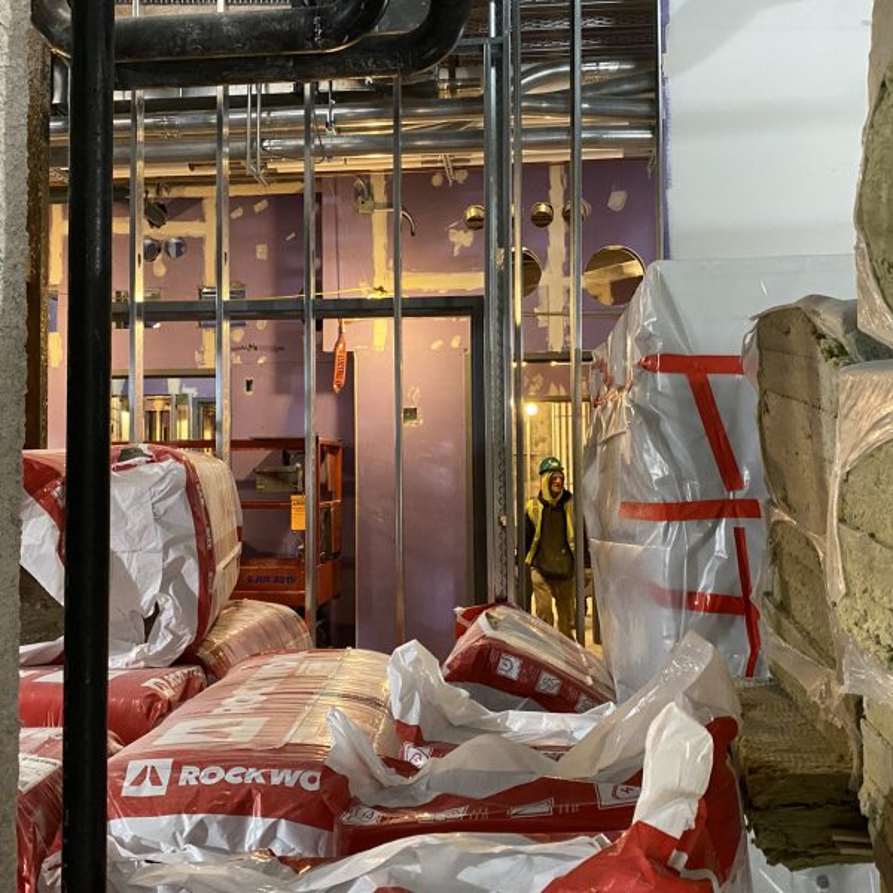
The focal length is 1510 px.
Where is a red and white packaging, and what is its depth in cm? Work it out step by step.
Position in the image: (546, 780)
Opposite edges: (344, 813), (737, 730)
Span in the image = √((737 - 344)² + (813 - 730)²) = 402 px
Physical span ≈ 74.2 cm
Distance from the camera = focal length × physical span / span in the image = 1510 × 74.2 / 402 = 278.7 cm
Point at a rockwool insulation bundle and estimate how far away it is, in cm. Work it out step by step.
Position in the image: (685, 459)
Opposite edges: (637, 688), (715, 262)
Span in the image = √((715 - 637)² + (688 - 262)²) = 433 px
Physical span ≈ 121.2 cm
Distance from the camera = focal length × physical span / span in the image = 1510 × 121.2 / 433 = 422.7 cm
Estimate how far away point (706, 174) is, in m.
5.14
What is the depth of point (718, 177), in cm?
514.0
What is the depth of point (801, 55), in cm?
504.8
